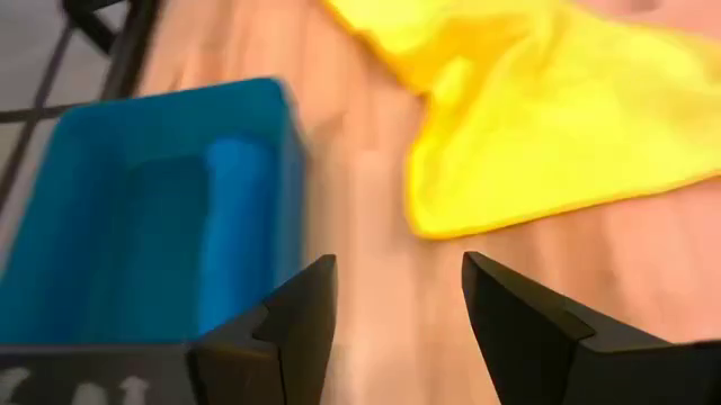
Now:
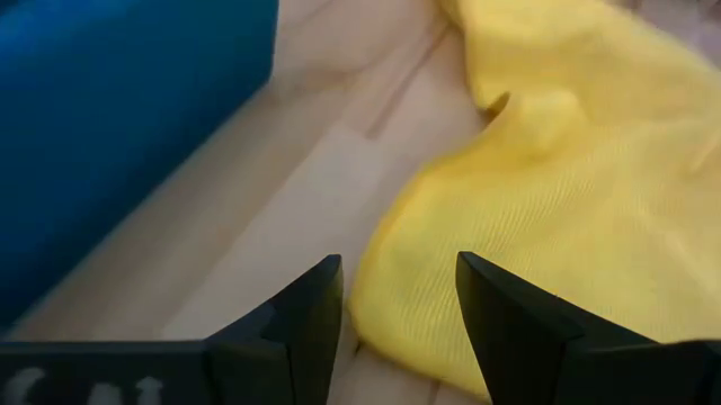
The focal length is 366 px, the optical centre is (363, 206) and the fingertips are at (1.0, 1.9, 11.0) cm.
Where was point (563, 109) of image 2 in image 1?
[460, 73]
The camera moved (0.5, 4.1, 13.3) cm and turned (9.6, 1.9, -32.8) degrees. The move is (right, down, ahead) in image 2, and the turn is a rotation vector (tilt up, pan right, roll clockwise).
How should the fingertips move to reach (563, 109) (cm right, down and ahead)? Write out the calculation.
Match in image 1: (460, 73)
Lens distortion: small
Corrected for the turn = (460, 73) rotated by (-9.6, -1.9, 32.8) degrees = (482, 203)
Disparity in y = 203 - 109 = 94 px
Pixels from centre = 203 - 206 = -3 px
Depth = (focal length · move down - pixels from centre · move ahead) / disparity = (366 · 4.1 - (-3) · 13.3) / 94 = (1500.6 - (-39.9)) / 94 = 1540.5 / 94 = 16.4 cm
Right of the camera = (x - centre x) · depth / focal length = (563 - 363) · 16.4 / 366 = 9.0 cm
Down from the camera = (y - centre y) · depth / focal length = (109 - 206) · 16.4 / 366 = -4.3 cm
Offset = (right, down, depth) - fingertips = (9.0, -4.3, 16.4) - (1.0, 1.9, 11.0) = (8.0, -6.2, 5.4) cm
Between the fingers? no
